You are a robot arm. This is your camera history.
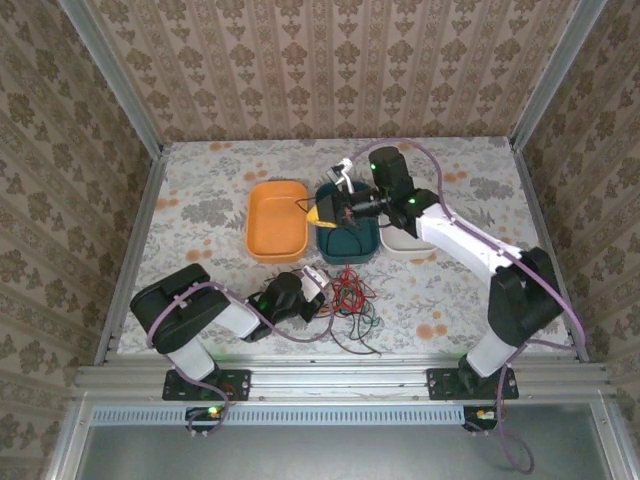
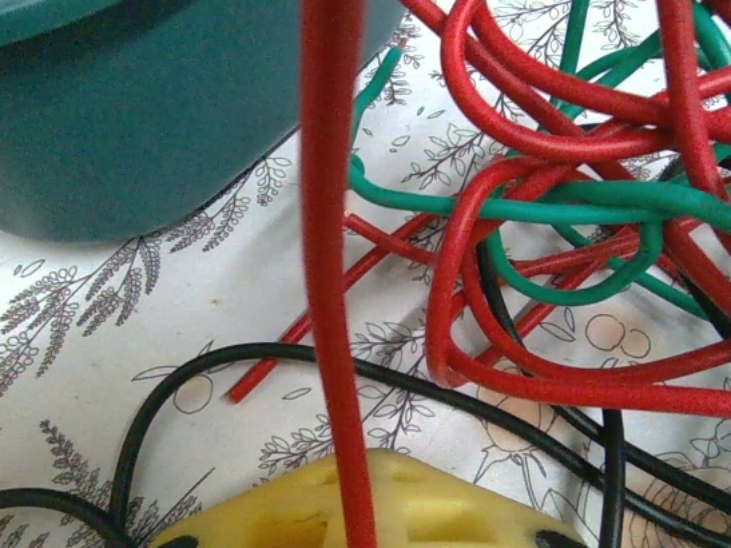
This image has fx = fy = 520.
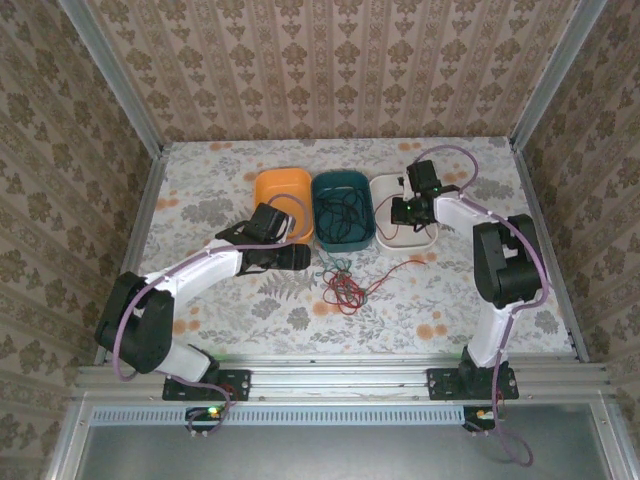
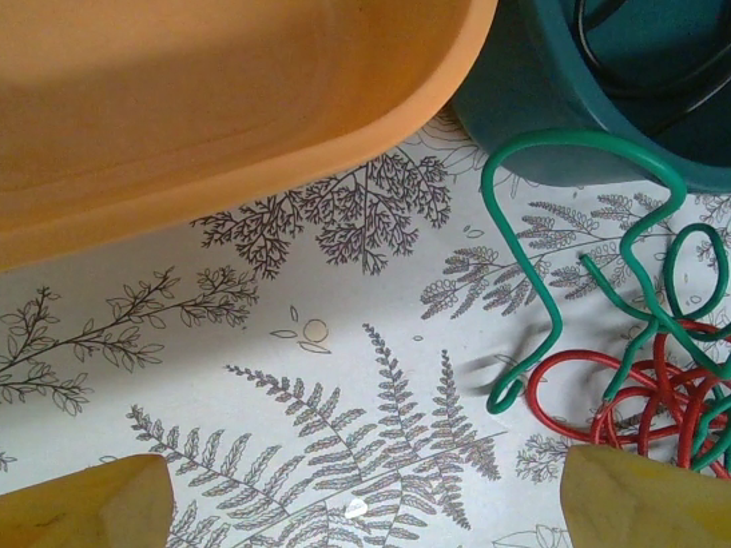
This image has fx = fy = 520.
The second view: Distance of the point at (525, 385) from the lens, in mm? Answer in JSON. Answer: {"result_mm": 71}
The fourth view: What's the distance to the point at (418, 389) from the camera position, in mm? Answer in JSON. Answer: {"result_mm": 168}
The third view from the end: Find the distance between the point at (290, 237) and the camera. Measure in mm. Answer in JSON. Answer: {"result_mm": 125}
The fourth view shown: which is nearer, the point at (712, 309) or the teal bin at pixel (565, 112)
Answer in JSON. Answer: {"result": "teal bin at pixel (565, 112)"}
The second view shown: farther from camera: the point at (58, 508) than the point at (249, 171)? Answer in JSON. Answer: {"result": false}
